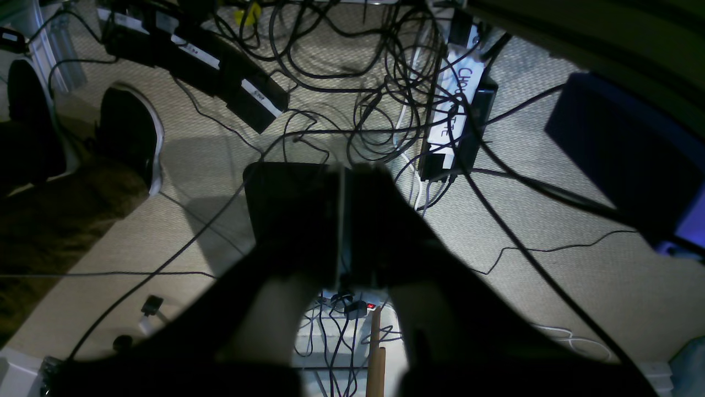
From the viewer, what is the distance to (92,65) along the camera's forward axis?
1.850 feet

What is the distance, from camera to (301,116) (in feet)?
1.957
